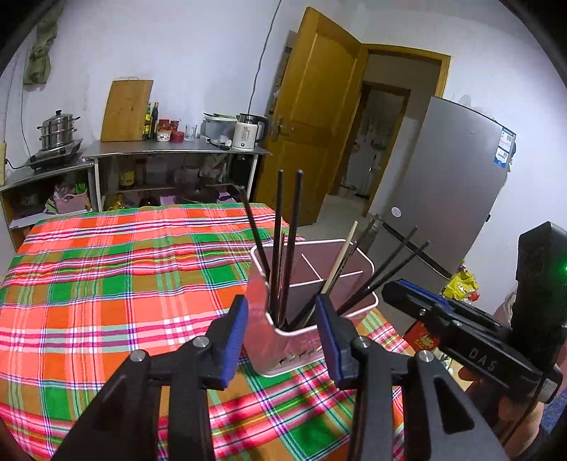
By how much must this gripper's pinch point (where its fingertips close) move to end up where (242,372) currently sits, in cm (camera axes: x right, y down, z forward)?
(-4.7, 12.8, 10.8)

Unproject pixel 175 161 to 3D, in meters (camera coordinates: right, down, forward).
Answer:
(-0.740, -0.583, 1.348)

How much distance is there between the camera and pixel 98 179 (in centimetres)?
82.1

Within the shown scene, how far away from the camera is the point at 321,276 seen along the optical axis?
0.994 ft

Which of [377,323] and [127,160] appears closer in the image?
[377,323]

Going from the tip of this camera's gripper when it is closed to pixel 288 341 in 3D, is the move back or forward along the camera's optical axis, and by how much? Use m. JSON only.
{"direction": "forward", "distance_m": 0.065}

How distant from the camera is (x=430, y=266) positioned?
88.2 centimetres

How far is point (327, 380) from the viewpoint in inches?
9.90

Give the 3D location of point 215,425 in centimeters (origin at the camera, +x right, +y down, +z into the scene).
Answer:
(-7.1, 20.0, 17.1)

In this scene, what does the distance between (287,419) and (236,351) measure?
0.194 meters

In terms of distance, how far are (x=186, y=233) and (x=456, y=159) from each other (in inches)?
43.42

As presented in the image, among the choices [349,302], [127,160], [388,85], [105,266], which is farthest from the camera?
[388,85]

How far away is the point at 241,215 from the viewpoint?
1.937 feet

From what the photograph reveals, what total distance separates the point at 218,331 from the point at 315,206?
2162mm

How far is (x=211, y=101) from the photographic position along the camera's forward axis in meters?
1.309

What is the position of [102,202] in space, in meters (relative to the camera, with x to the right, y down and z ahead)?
(-1.080, -0.253, 0.984)

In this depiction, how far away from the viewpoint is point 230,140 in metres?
1.360

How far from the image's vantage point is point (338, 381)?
0.221ft

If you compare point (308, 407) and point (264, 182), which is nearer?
point (308, 407)

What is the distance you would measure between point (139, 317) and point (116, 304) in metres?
0.046

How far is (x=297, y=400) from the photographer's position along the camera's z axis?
0.220m

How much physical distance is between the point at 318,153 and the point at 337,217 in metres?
1.120

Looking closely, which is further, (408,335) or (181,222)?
(408,335)

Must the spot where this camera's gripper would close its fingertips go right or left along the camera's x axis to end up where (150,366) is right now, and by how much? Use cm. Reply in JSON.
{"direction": "left", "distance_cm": 4.9}

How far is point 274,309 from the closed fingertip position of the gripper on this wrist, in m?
0.063

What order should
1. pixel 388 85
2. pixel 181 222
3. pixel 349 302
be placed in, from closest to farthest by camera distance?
pixel 349 302 → pixel 181 222 → pixel 388 85

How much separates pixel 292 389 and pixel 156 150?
1.198m
